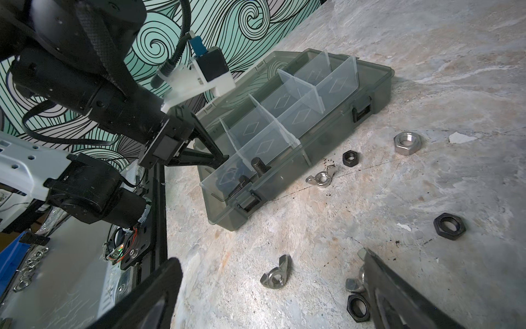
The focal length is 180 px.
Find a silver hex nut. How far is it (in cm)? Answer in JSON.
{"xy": [407, 142], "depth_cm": 22.0}
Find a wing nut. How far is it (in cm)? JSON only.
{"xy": [321, 179], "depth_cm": 24.9}
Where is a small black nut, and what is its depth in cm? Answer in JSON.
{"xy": [351, 158], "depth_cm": 24.5}
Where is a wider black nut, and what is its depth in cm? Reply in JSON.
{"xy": [449, 226], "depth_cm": 16.2}
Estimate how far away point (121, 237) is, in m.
0.378
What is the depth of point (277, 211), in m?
0.253
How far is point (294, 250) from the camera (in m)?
0.214
